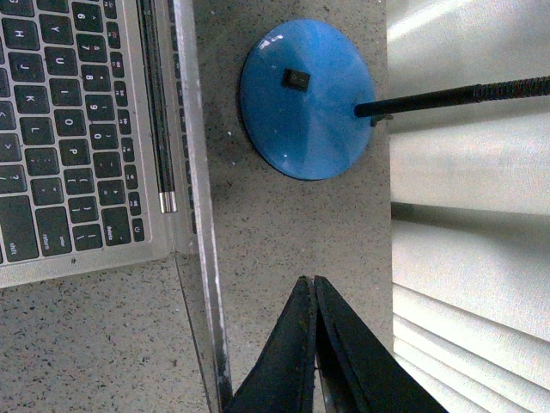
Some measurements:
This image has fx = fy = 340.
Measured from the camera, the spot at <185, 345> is 279 mm away.
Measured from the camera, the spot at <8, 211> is 210 mm away.
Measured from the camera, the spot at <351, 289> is 361 mm away.
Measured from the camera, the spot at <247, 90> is 274 mm away.
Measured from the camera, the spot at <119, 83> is 233 mm away.
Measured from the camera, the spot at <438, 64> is 320 mm away.
